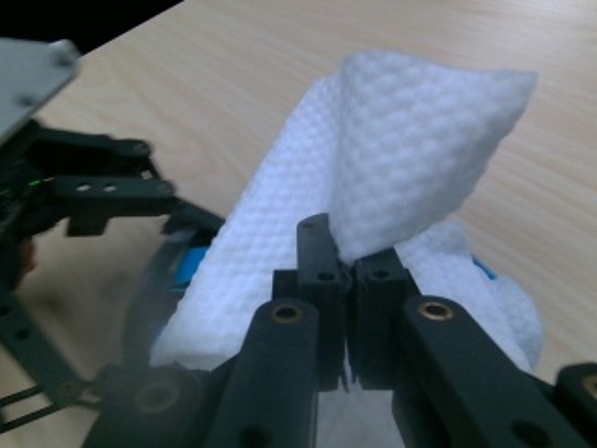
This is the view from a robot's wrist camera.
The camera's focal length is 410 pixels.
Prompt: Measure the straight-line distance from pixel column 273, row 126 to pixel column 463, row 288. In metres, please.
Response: 0.199m.

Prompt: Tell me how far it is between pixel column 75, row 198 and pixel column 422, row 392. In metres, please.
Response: 0.150m.

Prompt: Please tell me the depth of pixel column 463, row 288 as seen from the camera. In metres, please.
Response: 0.094m.

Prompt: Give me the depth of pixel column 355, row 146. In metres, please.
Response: 0.089m.

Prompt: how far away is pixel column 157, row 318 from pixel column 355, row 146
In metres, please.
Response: 0.113m.

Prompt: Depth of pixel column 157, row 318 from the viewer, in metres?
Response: 0.160m.

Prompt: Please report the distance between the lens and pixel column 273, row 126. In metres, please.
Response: 0.267m.

